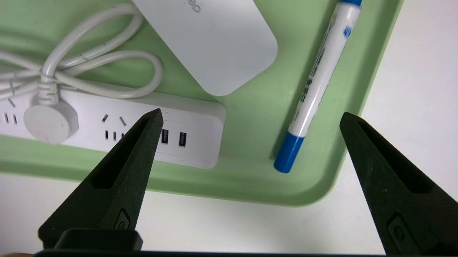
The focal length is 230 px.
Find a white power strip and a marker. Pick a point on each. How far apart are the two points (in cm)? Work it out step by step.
White power strip: at (194, 117), depth ≈ 17.3 cm
Marker: at (345, 14), depth ≈ 15.4 cm
Difference in the image plane ≈ 12.4 cm
Depth difference = 17.3 - 15.4 = 1.9 cm
Straight-line distance = √(difference in the image plane² + depth difference²) = √(12.4² + 1.9²) = 12.5 cm
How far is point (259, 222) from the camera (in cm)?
26.1
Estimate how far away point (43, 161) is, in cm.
23.5
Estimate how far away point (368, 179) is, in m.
0.09
